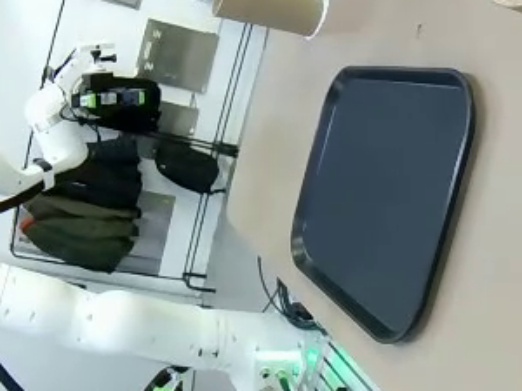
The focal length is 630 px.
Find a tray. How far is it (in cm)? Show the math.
Position in the image: (390, 146)
Endpoints: (349, 315), (411, 69)
Span in pixels = √((411 − 349)² + (315 − 69)²) = 254 px
Actual span ≈ 26.4 cm
Distance = focal length × actual span / span in pixels = 630 × 26.4 / 254 = 65.5 cm
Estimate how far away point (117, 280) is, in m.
4.333
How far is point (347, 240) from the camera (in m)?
0.711
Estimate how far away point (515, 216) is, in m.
0.468
